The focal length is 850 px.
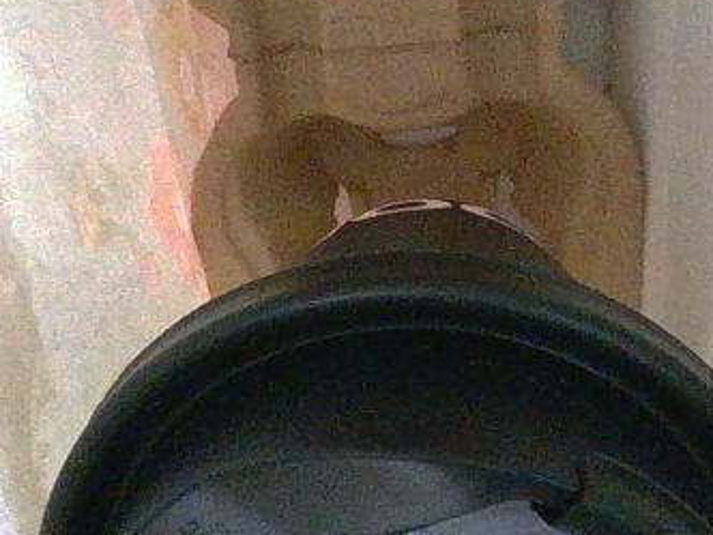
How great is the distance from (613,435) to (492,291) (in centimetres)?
1.8

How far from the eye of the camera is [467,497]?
68 millimetres

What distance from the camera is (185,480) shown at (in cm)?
7.4

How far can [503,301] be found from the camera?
80 mm

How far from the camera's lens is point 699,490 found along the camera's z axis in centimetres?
8.0

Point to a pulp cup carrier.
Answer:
(402, 31)

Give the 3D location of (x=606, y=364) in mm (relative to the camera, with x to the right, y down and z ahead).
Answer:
(25, 10, 81)

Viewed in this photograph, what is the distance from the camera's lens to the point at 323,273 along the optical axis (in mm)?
85

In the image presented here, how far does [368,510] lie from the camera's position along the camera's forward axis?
7.0cm

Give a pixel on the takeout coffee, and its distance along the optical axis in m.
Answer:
(413,527), 0.070 m

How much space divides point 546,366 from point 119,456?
0.148 ft

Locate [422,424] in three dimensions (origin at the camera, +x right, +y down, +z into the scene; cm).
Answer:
(0.6, 1.4, 7.2)

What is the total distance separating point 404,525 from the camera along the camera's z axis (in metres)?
0.070

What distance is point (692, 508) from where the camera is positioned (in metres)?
0.077

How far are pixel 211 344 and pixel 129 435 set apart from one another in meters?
0.014
